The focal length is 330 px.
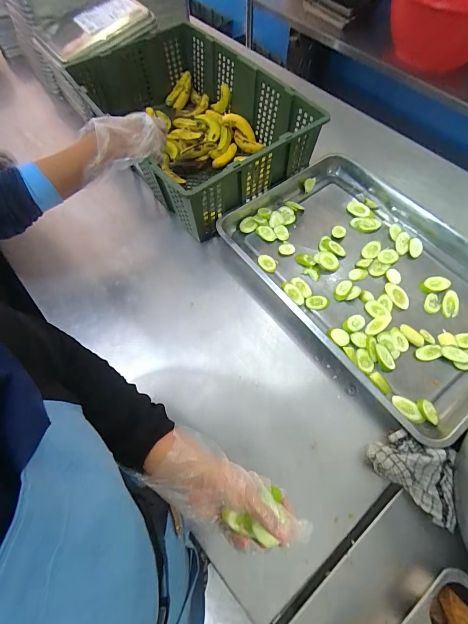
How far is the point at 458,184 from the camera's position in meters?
0.897

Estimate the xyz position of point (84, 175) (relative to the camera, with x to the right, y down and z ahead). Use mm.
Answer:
(-268, -244, 593)

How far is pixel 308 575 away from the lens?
486 millimetres

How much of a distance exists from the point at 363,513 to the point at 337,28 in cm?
218.3

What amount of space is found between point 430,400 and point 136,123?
2.416ft

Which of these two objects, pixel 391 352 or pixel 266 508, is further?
pixel 391 352

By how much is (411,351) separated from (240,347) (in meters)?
0.325

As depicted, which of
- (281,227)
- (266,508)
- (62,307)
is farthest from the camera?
(281,227)

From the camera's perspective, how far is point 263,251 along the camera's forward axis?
2.459 ft

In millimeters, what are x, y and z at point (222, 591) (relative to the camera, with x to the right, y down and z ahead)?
(-38, 956, 1130)

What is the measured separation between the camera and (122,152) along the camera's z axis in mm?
618

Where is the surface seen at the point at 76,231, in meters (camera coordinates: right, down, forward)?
(-0.374, -0.191, 0.788)

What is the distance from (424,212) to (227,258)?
46.0 cm

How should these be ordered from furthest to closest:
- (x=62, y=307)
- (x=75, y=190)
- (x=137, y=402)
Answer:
(x=62, y=307) > (x=75, y=190) > (x=137, y=402)

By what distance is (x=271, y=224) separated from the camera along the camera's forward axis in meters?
0.761

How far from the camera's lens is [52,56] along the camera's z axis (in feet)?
2.819

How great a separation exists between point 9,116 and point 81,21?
1.233 ft

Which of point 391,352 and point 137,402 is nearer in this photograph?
point 137,402

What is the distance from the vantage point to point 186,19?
1.080m

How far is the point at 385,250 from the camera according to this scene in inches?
28.61

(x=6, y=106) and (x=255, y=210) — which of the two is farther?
(x=6, y=106)

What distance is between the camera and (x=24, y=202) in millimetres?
562

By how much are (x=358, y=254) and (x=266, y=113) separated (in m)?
0.436
